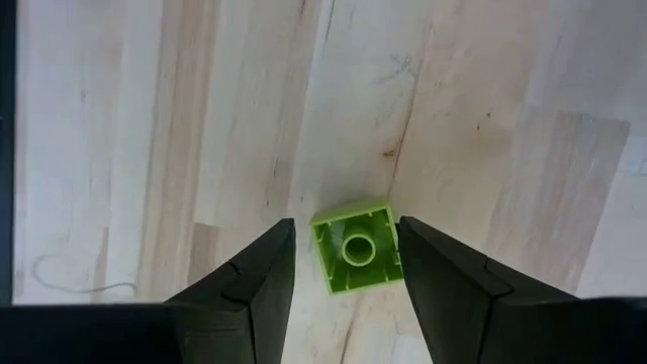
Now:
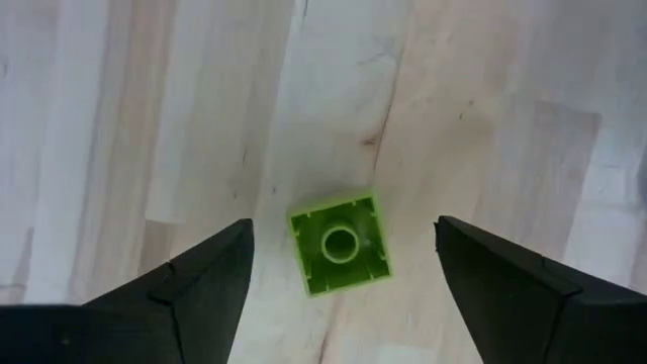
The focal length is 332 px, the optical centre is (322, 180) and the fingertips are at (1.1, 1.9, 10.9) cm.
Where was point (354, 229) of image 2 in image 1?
[371, 236]
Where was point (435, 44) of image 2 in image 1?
[452, 60]
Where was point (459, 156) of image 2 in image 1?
[476, 165]
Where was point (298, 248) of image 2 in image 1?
[321, 252]
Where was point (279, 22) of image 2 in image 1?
[304, 46]
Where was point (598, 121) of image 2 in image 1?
[627, 129]
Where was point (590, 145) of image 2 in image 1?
[618, 152]
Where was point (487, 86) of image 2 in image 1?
[506, 98]
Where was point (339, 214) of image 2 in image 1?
[357, 223]
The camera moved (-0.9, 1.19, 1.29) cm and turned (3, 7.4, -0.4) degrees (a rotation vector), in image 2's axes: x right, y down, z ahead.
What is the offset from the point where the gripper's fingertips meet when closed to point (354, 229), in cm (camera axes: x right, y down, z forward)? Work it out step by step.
Match in image 1: (371, 236)
Lens distortion: small
With the camera's turn undone = (371, 236) rotated by (-3, -7.4, 0.4) degrees = (328, 254)
Parallax in x = 328 − 354 = -26 px
Pixels from centre = 328 − 322 = 6 px
Depth = (focal length × move right − pixels from centre × move ahead) / parallax = (332 × (-0.9) − 6 × 1.29) / (-26) = (-298.8 − 7.74) / (-26) = -306.54 / (-26) = 11.8 cm
Right of the camera = (x − centre x) × depth / focal length = (354 − 322) × 11.8 / 332 = 1.1 cm
Down from the camera = (y − centre y) × depth / focal length = (229 − 180) × 11.8 / 332 = 1.7 cm
From the fingertips = (right, down, depth) − fingertips = (1.1, 1.7, 11.8) − (1.1, 1.9, 10.9) = (0.0, -0.2, 0.9) cm
Would closing now pinch that exact spot? maybe
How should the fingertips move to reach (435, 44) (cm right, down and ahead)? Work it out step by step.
Match in image 1: (452, 60)
Lens distortion: small
With the camera's turn undone = (452, 60) rotated by (-3, -7.4, 0.4) degrees = (404, 84)
Parallax in y = 84 − 44 = 40 px
Pixels from centre = 84 − 180 = -96 px
Depth = (focal length × move down − pixels from centre × move ahead) / parallax = (332 × 1.19 − (-96) × 1.29) / 40 = (395.08 − (-123.84)) / 40 = 518.92 / 40 = 13.0 cm
Right of the camera = (x − centre x) × depth / focal length = (435 − 322) × 13.0 / 332 = 4.4 cm
Down from the camera = (y − centre y) × depth / focal length = (44 − 180) × 13.0 / 332 = -5.3 cm
From the fingertips = (right, down, depth) − fingertips = (4.4, -5.3, 13.0) − (1.1, 1.9, 10.9) = (3.3, -7.2, 2.1) cm
Would closing now pinch that exact spot? no
